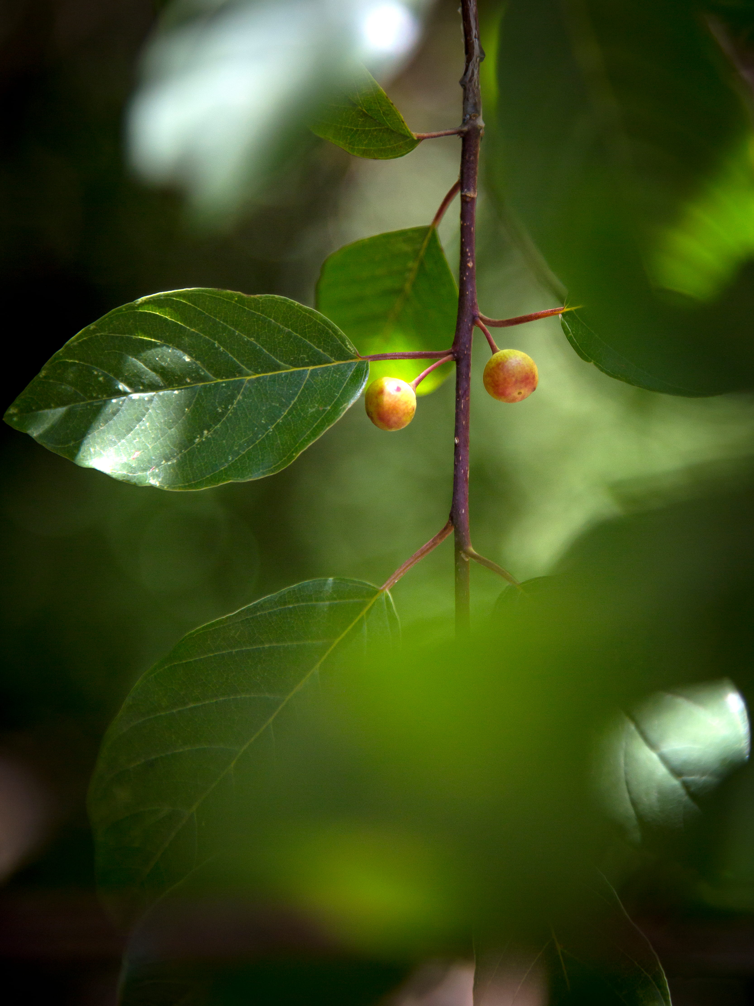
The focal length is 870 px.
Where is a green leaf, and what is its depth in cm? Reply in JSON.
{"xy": [213, 727], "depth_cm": 12.5}
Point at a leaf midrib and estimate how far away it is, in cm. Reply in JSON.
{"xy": [177, 387], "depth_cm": 13.1}
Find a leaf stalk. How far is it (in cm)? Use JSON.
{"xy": [418, 556], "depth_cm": 13.9}
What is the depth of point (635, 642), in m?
0.06
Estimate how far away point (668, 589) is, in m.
0.06
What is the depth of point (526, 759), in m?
0.06
